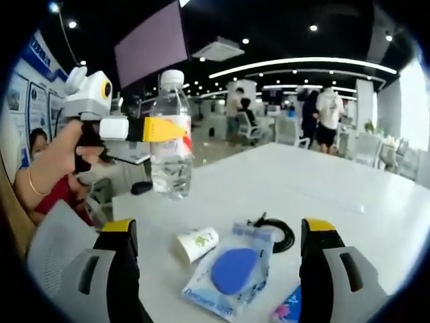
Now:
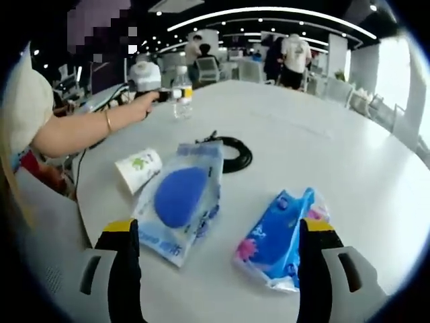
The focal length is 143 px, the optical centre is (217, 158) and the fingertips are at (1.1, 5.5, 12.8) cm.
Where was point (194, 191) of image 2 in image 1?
[246, 268]
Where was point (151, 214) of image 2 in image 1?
[208, 282]
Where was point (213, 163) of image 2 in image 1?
[265, 247]
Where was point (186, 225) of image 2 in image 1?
[238, 293]
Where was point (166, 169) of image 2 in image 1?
[223, 246]
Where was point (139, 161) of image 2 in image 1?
[201, 239]
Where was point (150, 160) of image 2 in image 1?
[210, 238]
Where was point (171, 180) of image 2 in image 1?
[227, 257]
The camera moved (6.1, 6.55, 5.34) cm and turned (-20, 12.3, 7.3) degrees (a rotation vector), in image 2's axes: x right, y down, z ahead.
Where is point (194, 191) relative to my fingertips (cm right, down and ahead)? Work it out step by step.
Match in image 1: (246, 268)
Lens distortion: too large to triangulate
Estimated depth ≈ 21.5 cm
Right of the camera = (x - centre x) * depth / focal length = (194 - 217) * 21.5 / 143 = -3.5 cm
Down from the camera = (y - centre y) * depth / focal length = (191 - 158) * 21.5 / 143 = 5.0 cm
Offset = (right, down, depth) - fingertips = (-3.5, 5.0, 21.5) - (1.1, 5.5, 12.8) = (-4.6, -0.5, 8.7) cm
Between the fingers? no
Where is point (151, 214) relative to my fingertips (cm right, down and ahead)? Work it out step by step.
Match in image 1: (208, 282)
Lens distortion: too large to triangulate
Estimated depth ≈ 18.9 cm
Right of the camera ≈ -10.1 cm
Down from the camera ≈ 8.6 cm
Offset = (right, down, depth) - fingertips = (-10.1, 8.6, 18.9) - (1.1, 5.5, 12.8) = (-11.2, 3.1, 6.1) cm
Between the fingers? no
